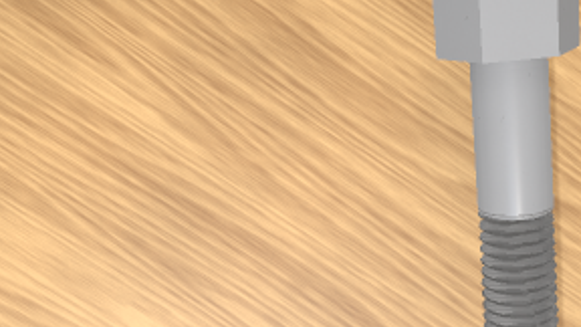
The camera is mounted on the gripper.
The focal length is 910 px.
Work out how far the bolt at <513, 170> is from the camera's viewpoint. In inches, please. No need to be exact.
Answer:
9 in.
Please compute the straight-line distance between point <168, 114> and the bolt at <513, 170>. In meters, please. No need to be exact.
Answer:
0.09 m.
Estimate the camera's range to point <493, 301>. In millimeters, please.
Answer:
239 mm.
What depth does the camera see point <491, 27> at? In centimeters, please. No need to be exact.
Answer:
21 cm.
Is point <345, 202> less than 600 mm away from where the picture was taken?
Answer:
Yes.
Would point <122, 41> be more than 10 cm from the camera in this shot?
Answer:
Yes.
